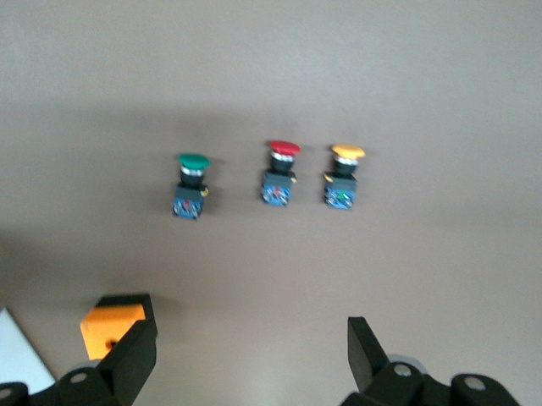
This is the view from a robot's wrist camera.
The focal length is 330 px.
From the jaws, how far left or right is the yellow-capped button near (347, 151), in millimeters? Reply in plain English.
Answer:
Roughly 103 mm right.
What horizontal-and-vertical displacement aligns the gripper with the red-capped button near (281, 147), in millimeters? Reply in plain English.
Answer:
23 mm right and 100 mm up should do it.
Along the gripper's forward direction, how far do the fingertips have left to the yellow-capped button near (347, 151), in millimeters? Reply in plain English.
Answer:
Close to 241 mm.
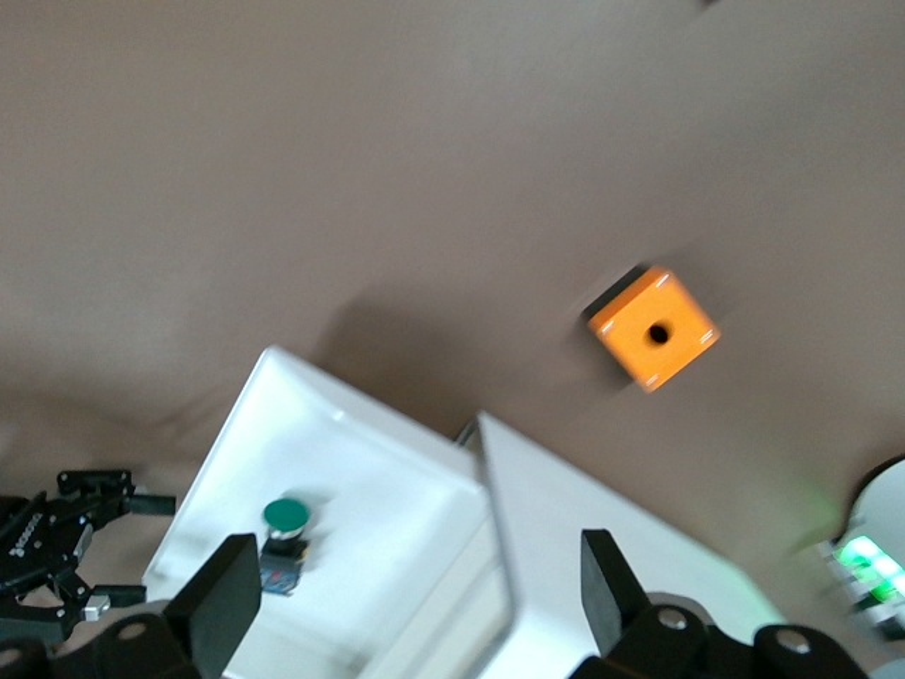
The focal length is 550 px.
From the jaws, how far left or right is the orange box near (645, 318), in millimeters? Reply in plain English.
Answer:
Roughly 172 mm right.
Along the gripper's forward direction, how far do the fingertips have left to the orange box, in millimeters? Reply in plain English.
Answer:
Close to 298 mm.
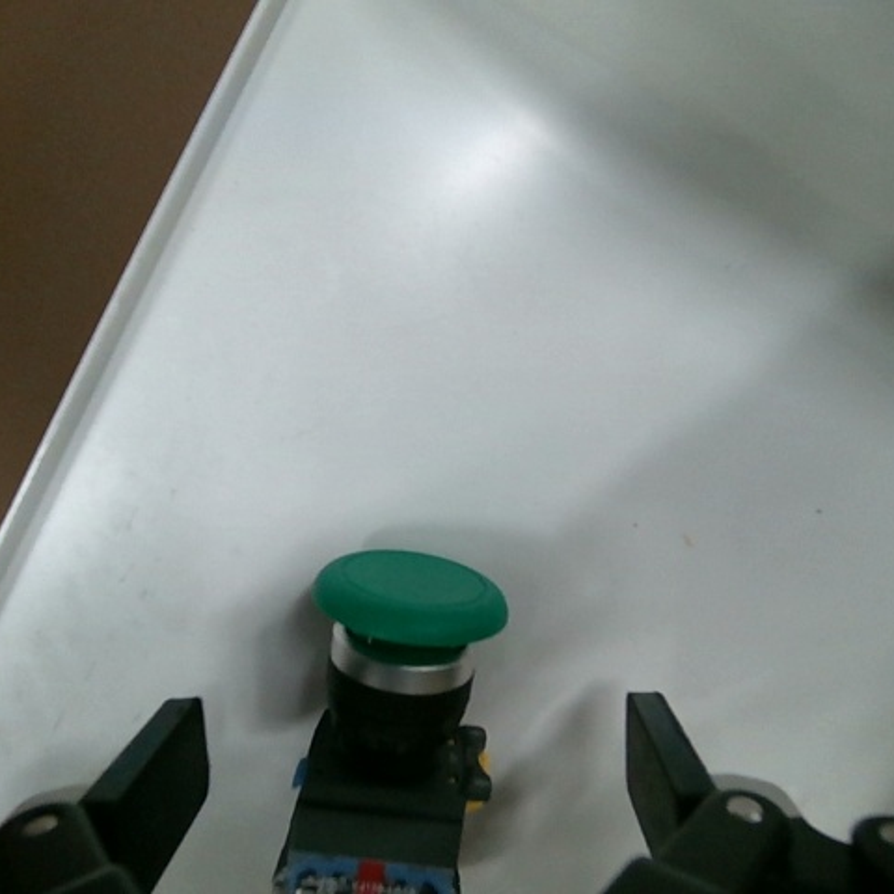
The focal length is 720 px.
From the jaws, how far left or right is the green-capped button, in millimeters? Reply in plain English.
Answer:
Roughly 3 mm left.
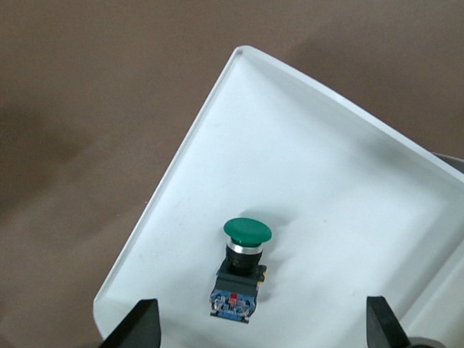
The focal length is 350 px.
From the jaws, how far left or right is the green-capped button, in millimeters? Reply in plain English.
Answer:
Roughly 19 mm left.
